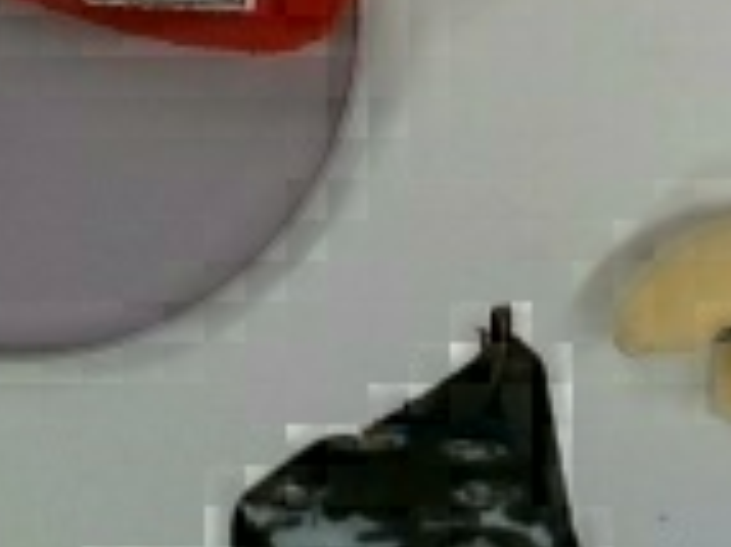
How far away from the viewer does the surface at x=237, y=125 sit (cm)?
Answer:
Its depth is about 58.0 centimeters.
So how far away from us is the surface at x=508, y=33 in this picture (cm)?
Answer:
The depth is 57.5 centimeters.
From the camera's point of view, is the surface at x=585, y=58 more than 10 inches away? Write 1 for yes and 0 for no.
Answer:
1
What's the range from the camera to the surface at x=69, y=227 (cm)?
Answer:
58.9 centimeters or so.
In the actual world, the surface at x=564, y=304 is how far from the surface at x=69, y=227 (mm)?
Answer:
Roughly 185 millimeters in a straight line.
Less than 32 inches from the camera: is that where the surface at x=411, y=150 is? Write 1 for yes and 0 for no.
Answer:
1
